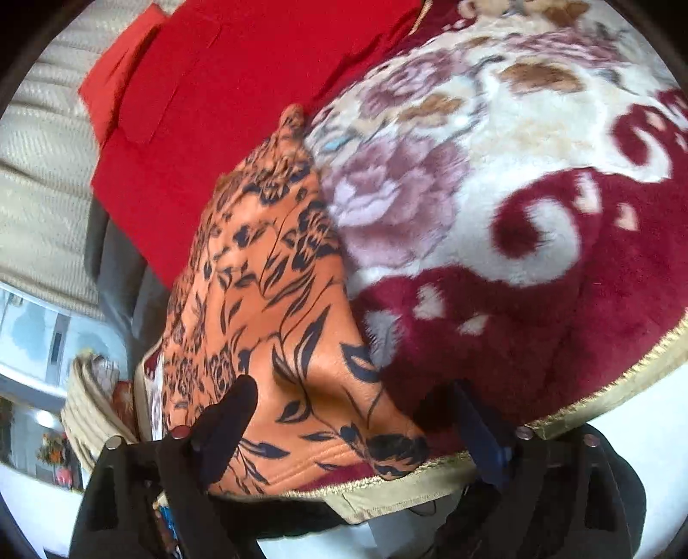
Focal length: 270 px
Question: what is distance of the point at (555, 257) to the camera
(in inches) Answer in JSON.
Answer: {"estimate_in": 2.9}

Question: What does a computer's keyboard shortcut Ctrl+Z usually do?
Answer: Undoes the last action

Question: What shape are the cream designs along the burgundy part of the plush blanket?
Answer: Curling scrolls

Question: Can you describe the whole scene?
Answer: Several fabrics are spread out in a room, including a plush floral blanket, an orange printed cloth and a plain red cloth. Two dark gripper fingers reach in from the bottom edge. A ribbed cream fabric and part of a bright room can be seen on the left.

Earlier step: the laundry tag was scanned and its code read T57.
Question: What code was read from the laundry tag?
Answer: T57

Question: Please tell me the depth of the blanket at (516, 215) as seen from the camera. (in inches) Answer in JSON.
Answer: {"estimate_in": 3.5}

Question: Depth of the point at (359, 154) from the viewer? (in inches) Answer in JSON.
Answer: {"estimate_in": 6.7}

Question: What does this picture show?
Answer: A black gripper is in front of an orange cloth with a dark floral print, which lies on a plush burgundy and cream blanket beside a bright red cloth.

